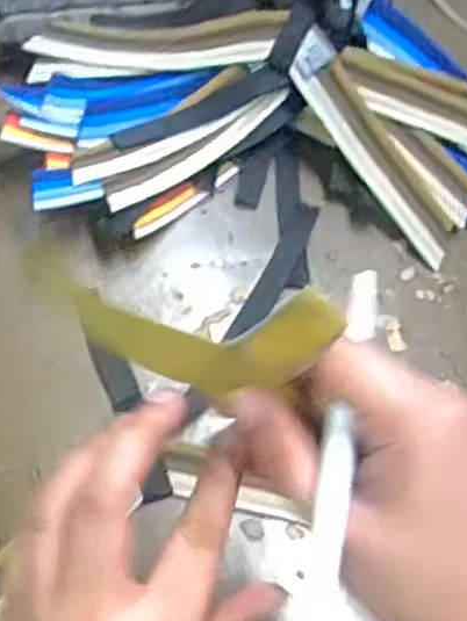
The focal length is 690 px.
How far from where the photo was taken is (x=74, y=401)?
37.2 centimetres

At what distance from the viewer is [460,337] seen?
45.6cm

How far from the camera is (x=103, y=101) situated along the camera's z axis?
0.471m

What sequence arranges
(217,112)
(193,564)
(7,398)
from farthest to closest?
1. (217,112)
2. (7,398)
3. (193,564)

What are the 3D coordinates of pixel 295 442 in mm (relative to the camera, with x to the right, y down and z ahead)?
(19, 43, 218)

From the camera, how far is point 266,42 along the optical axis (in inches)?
19.44

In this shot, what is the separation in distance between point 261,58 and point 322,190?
9.9cm

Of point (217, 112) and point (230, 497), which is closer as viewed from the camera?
point (230, 497)

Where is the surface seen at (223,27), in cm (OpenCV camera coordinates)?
(-0.9, -19.3, 50.0)

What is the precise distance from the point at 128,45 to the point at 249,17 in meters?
0.085

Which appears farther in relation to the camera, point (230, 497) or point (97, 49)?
point (97, 49)

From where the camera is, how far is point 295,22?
1.598 ft

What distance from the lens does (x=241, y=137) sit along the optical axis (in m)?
0.491

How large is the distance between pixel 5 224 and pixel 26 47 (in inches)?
5.38

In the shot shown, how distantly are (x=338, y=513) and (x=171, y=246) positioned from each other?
27.8 cm

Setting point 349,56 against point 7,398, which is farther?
point 349,56

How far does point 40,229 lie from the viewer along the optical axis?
1.435 ft

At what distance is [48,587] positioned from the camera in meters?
0.197

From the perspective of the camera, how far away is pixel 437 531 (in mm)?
201

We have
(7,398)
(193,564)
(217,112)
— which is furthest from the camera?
(217,112)

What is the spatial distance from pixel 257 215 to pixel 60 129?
142 millimetres

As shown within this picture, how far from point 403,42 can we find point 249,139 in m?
0.131

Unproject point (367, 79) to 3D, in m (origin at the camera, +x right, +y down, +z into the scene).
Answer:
(0.088, -0.153, 0.498)
